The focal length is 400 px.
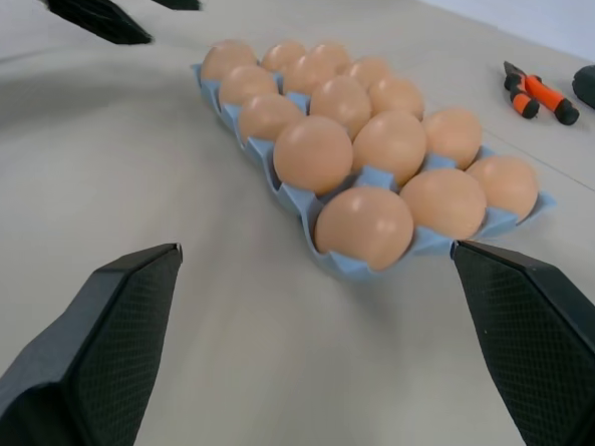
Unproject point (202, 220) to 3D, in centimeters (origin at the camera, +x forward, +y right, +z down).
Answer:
(22.1, -5.3, -0.1)

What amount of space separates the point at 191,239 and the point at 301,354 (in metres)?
0.086

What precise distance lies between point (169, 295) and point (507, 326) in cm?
7.3

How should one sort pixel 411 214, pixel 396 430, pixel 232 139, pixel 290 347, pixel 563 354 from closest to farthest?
1. pixel 563 354
2. pixel 396 430
3. pixel 290 347
4. pixel 411 214
5. pixel 232 139

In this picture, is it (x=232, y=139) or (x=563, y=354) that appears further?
(x=232, y=139)

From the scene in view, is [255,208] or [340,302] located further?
[255,208]

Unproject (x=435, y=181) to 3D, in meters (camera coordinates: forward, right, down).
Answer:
(0.201, 0.070, -0.021)

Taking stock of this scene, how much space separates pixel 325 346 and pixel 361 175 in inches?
3.63

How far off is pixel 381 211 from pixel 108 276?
12.9cm

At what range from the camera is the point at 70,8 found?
0.270m

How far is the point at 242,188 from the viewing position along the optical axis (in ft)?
0.815

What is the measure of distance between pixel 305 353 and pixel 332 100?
165 millimetres

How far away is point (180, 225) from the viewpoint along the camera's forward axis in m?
0.215

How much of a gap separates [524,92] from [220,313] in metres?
0.387

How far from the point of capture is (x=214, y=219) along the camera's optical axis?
0.223 meters

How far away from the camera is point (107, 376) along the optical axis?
6.3 cm

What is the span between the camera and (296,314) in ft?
0.587

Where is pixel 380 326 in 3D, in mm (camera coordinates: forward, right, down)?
(179, 38, 46)

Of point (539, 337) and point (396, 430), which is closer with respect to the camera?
point (539, 337)

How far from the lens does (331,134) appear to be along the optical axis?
20.6cm

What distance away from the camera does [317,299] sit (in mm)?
188

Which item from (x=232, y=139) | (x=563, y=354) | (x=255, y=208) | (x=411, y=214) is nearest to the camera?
(x=563, y=354)

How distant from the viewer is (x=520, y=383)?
0.240 ft
